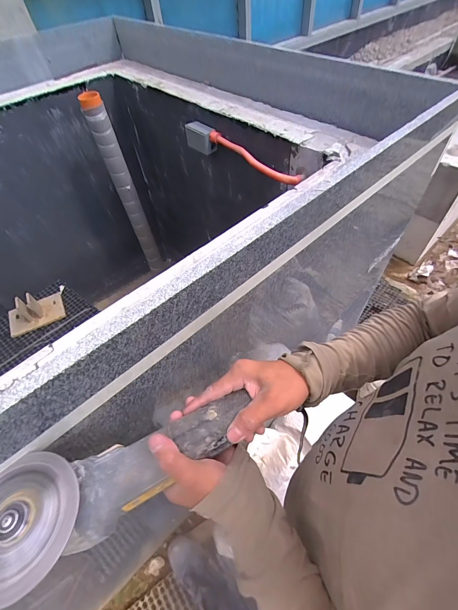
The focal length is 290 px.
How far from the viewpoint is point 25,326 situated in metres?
1.404

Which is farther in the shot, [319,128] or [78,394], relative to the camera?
[319,128]

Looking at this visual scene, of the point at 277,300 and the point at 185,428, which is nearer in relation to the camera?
the point at 185,428

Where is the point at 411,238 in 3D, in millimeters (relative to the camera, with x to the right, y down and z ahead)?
(1240, -446, 1921)

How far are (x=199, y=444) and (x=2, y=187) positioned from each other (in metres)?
1.466

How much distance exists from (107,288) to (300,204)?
1741 mm

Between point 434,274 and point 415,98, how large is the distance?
5.534ft

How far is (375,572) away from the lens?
0.167m

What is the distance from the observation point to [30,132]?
1.170 m

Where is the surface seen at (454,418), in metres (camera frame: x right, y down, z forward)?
(0.158, 0.080, 0.195)

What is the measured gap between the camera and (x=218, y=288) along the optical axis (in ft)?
1.133

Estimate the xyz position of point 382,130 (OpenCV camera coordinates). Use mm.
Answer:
(410, -464, 766)

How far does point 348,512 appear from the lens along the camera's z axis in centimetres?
21.8

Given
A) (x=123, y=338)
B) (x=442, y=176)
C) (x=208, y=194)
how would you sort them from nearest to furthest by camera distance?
(x=123, y=338), (x=208, y=194), (x=442, y=176)

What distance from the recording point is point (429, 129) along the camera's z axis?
551 mm

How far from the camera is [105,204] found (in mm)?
1620

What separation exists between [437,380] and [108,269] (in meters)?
1.875

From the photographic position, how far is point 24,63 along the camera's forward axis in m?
1.125

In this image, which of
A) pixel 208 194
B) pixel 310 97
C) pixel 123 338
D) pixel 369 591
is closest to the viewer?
pixel 369 591

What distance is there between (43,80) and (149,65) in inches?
17.02

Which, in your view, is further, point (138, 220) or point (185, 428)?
point (138, 220)

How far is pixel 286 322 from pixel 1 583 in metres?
1.301

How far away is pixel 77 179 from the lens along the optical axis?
56.09 inches
